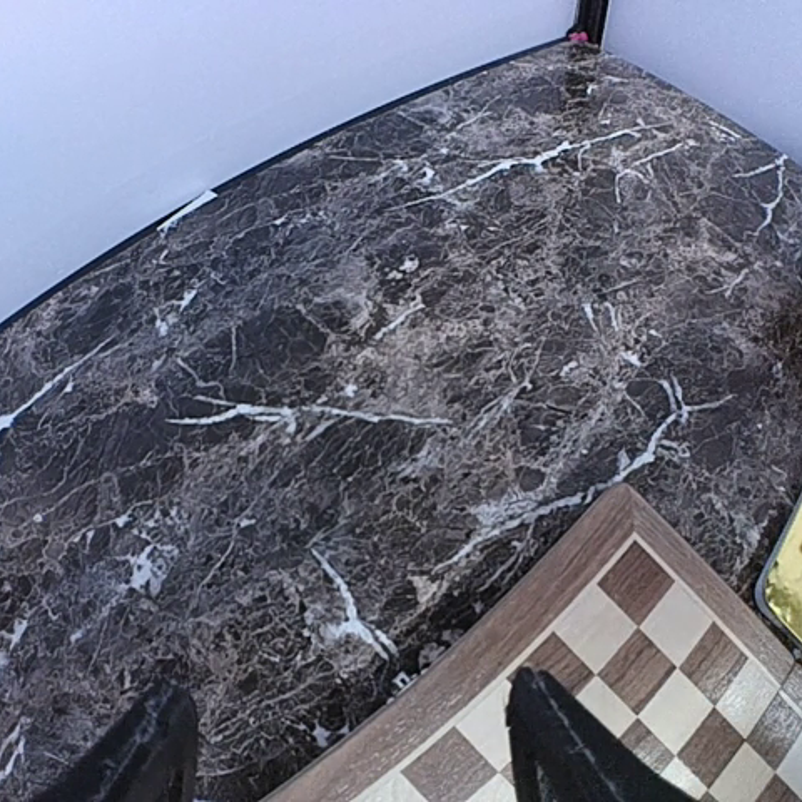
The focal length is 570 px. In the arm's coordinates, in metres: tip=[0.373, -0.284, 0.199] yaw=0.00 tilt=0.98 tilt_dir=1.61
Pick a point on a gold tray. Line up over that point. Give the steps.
Gold tray: at (801, 580)
Where the gripper would land: (374, 717)
Gap right in the image ~ 0.253 m
Gap up in the image ~ 0.040 m
Image right, in the arm's axes = (cos(yaw), sin(yaw)) = (cos(0.00), sin(0.00)) = (1.000, 0.000)
Image up, in the arm's axes = (-sin(yaw), cos(yaw)) = (0.000, 1.000)
Move = gap right * image right + gap up * image up = 0.253 * (1.000, 0.000) + 0.040 * (0.000, 1.000) = (0.253, 0.040) m
New position = tip + move = (0.373, -0.284) + (0.253, 0.040) = (0.626, -0.244) m
Distance to move = sqrt(0.253**2 + 0.040**2) = 0.256 m
Lined up before moving (within 0.02 m)? 0.256 >= 0.02, so no
